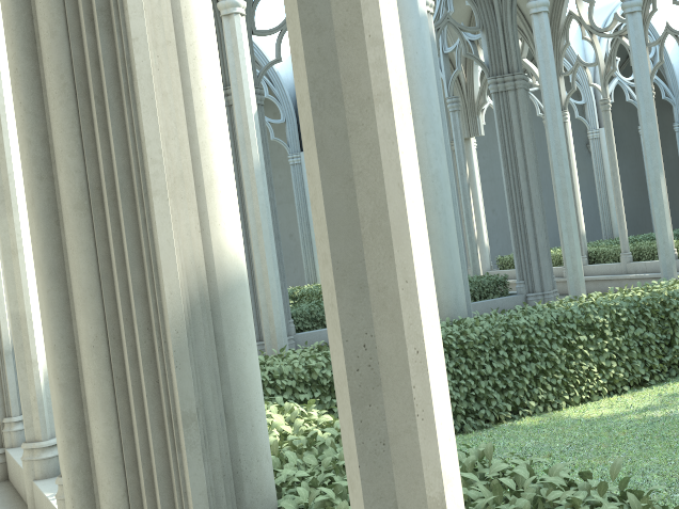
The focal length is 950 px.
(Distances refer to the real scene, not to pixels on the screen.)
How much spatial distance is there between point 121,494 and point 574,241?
7.37 m

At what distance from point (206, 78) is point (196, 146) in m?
0.23

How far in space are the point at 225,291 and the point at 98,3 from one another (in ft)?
3.19

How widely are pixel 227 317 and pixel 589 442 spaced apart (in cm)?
444

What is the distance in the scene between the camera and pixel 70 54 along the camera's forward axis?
114 inches

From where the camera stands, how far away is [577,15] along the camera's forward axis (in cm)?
2010

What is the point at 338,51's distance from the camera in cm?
154

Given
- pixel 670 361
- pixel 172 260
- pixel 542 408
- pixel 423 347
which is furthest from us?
pixel 670 361

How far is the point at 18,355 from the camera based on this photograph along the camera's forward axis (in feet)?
18.8

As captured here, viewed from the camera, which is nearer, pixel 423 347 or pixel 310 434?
pixel 423 347

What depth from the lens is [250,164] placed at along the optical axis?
8.15 metres

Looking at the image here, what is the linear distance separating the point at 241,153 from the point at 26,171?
5240 millimetres

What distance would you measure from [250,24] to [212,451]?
36.2 feet

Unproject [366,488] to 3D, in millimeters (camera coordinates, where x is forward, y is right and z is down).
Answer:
(1554, 45, 381)

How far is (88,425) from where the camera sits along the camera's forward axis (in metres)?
2.97

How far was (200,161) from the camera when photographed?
3.07m

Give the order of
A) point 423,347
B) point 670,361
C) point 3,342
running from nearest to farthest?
point 423,347 → point 3,342 → point 670,361

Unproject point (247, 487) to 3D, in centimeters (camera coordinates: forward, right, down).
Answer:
(309, -30, 75)

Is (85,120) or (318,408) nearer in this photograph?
(85,120)

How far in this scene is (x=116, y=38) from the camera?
2819 mm

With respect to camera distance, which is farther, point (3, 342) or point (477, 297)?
point (477, 297)

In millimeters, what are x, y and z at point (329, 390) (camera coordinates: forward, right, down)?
(7293, -76, 1038)

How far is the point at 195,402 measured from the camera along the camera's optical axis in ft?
9.34
